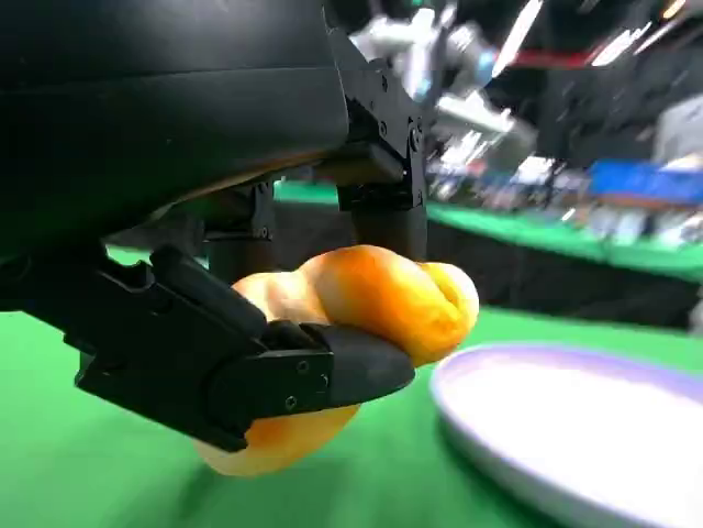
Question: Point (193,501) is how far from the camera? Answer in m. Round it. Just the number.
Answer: 0.16

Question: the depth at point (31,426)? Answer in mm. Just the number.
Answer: 192

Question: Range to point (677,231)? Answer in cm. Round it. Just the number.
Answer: 95

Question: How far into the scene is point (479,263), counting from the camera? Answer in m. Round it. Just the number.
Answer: 0.95

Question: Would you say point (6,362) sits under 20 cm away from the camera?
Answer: No

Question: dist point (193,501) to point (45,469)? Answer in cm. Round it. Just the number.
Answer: 6

